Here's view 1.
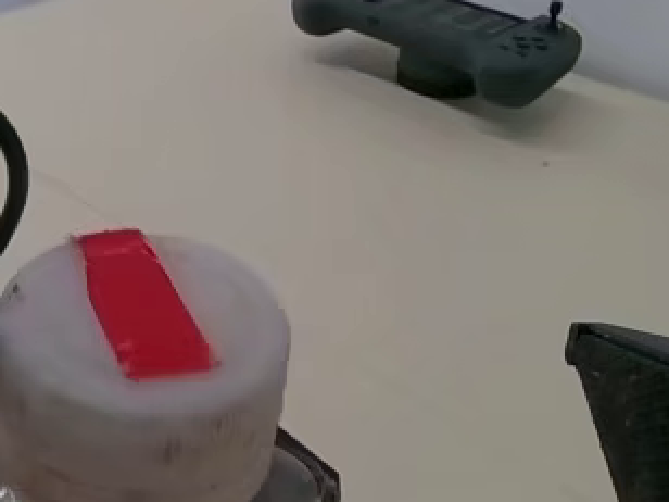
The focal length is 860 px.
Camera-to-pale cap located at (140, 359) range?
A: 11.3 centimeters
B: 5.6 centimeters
A
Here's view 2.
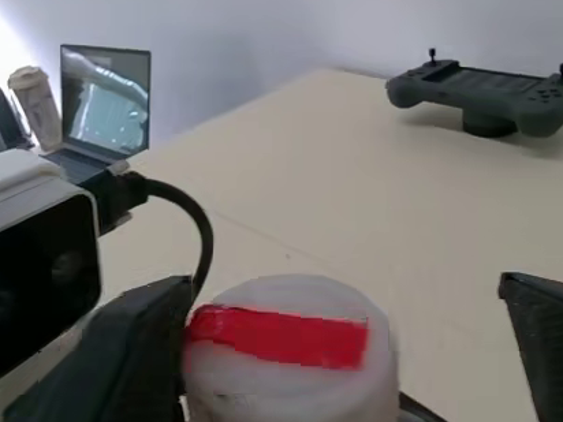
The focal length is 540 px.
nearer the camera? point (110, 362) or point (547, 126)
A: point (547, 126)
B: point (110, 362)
B
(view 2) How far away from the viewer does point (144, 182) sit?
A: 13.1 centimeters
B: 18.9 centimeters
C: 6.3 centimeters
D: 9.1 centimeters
B
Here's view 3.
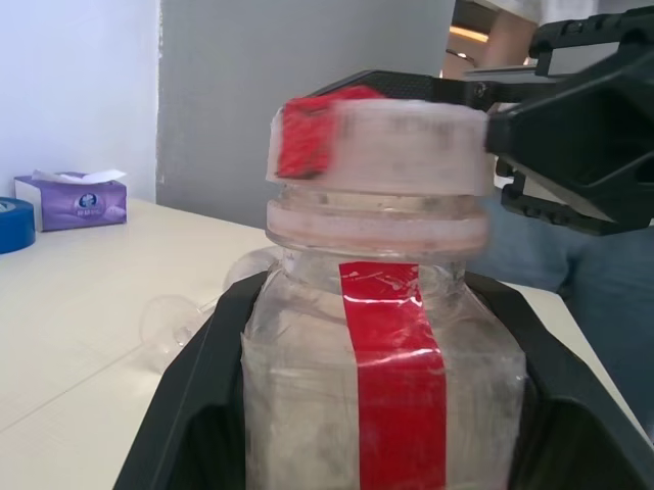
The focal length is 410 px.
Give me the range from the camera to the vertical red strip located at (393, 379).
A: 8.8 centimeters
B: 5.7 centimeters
B
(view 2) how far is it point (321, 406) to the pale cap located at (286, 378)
0.8 centimeters
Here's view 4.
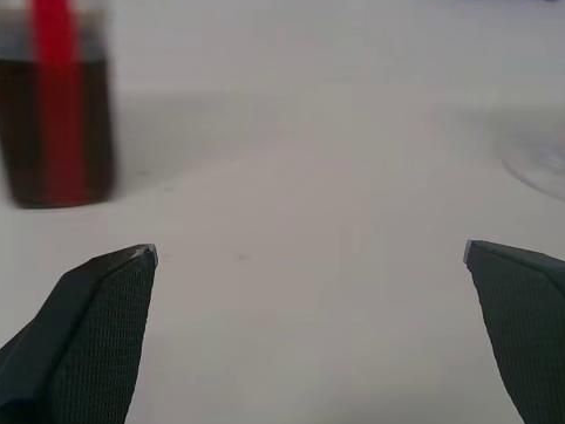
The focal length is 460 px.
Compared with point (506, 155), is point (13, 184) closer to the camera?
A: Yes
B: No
A
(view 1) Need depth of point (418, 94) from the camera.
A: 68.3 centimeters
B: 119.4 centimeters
A
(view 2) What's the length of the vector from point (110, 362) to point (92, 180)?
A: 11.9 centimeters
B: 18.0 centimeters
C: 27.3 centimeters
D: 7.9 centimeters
A
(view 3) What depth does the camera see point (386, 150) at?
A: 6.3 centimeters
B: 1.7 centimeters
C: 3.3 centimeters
A
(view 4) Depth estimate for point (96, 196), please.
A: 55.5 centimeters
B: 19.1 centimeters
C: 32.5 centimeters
B
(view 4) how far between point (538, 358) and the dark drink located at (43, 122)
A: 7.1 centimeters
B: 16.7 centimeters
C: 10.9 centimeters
B
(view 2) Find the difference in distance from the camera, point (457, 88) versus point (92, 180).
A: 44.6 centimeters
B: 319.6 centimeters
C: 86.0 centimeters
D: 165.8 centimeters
A
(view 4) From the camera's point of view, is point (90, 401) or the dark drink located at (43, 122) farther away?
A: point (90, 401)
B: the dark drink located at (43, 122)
B
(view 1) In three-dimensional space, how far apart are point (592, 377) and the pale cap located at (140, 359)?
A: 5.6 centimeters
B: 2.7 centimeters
A
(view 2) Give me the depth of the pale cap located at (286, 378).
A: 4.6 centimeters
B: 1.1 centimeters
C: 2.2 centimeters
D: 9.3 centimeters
D
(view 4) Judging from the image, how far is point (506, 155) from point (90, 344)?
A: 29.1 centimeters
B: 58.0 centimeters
A
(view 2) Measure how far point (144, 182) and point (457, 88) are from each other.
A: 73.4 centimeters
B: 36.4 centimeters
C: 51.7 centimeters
C
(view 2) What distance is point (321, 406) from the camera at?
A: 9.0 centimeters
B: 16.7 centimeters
A
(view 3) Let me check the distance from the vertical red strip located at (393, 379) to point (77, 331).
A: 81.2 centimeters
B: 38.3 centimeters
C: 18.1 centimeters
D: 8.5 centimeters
B
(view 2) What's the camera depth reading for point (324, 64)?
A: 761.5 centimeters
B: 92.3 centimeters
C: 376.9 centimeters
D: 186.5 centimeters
B
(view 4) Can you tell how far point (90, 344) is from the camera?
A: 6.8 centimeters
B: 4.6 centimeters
A
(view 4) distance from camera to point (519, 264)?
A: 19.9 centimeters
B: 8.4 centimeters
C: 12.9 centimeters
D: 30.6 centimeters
B
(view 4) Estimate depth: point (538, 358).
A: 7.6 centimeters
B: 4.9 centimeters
A
